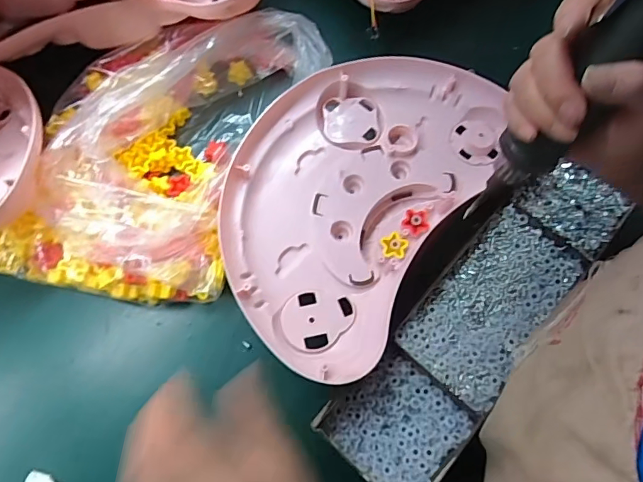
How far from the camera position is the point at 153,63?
470 mm

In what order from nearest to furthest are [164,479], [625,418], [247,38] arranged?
1. [625,418]
2. [164,479]
3. [247,38]

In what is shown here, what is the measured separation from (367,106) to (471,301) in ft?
0.747

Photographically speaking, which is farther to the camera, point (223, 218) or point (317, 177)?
point (317, 177)

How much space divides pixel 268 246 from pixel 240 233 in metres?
0.028

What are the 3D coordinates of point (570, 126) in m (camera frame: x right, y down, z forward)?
(0.146, -0.067, 0.280)

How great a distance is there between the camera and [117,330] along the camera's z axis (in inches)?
17.67

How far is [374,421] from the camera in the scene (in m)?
0.418

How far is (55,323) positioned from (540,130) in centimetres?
43.7

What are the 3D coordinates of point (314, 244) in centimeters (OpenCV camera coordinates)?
(-0.6, 0.3, 44.9)

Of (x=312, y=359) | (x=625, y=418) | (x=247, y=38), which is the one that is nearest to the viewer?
(x=625, y=418)

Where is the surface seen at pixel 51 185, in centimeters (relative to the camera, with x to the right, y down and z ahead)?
(-23.8, -4.9, 42.0)

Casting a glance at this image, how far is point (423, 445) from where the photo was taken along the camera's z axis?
0.402 metres

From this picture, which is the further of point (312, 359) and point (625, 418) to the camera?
point (312, 359)

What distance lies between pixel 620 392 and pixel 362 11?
17.97 inches

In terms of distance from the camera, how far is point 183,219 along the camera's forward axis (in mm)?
425

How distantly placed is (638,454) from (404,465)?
0.722 feet

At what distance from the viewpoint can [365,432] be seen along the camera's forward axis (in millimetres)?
414

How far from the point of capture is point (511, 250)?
45.7 centimetres

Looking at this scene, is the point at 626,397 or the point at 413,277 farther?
the point at 413,277

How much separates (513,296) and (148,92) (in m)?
0.395

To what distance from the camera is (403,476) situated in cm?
39.3

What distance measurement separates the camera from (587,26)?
0.260 metres
